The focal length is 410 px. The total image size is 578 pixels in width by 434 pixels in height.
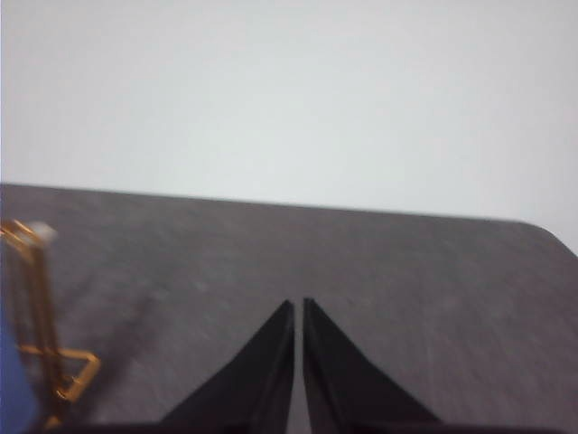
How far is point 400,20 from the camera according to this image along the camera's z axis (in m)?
0.619

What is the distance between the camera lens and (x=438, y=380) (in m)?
0.396

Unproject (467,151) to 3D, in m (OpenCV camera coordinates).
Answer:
(0.293, -0.110, 0.700)

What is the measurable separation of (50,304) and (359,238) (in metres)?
0.451

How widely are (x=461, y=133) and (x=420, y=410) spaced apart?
690 millimetres

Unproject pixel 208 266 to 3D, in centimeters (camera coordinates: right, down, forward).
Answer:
(-11.8, 6.8, 54.6)

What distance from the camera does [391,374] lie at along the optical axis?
39.8 cm

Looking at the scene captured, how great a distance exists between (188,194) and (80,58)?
0.277 m

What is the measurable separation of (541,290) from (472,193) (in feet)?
0.750

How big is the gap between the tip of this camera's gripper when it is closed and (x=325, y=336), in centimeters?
2.7

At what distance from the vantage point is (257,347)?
0.092 meters

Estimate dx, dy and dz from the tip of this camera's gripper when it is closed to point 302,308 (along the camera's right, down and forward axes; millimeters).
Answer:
(6, 80, 356)

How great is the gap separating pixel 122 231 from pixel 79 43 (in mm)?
310

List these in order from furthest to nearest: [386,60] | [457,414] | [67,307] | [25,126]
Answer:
1. [25,126]
2. [386,60]
3. [67,307]
4. [457,414]

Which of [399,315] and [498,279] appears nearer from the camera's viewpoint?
[399,315]

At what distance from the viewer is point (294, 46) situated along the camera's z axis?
2.102 feet

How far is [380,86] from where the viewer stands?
0.660 metres

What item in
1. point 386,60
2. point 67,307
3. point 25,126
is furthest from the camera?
point 25,126

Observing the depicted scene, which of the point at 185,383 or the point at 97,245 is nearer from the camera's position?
the point at 185,383

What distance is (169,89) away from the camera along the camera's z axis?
67.6 centimetres

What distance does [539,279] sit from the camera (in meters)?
0.576

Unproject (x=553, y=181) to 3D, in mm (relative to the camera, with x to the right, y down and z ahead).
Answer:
(450, -60, 716)

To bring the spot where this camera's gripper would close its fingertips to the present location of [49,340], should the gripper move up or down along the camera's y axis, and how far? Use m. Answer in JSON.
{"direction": "down", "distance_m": 0.063}

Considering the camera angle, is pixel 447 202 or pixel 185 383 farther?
pixel 447 202

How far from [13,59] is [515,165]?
0.858 m

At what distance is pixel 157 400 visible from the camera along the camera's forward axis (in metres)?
0.353

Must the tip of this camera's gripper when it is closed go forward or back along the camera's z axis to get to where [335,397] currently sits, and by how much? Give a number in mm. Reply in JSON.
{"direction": "back", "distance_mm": 49}
